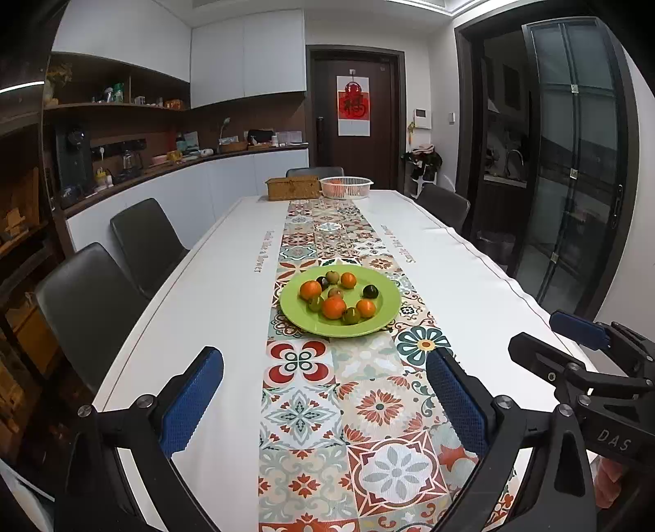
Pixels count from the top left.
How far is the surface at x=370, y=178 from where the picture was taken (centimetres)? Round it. Estimated at 252 centimetres.
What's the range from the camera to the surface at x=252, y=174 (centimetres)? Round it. Estimated at 197 centimetres.
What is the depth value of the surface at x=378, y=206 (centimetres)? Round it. 104 centimetres.
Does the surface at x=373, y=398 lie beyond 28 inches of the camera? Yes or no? no
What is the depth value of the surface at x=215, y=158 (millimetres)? Around 1852 millimetres.
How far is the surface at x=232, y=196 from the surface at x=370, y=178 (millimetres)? Around 1436 millimetres, point to point.
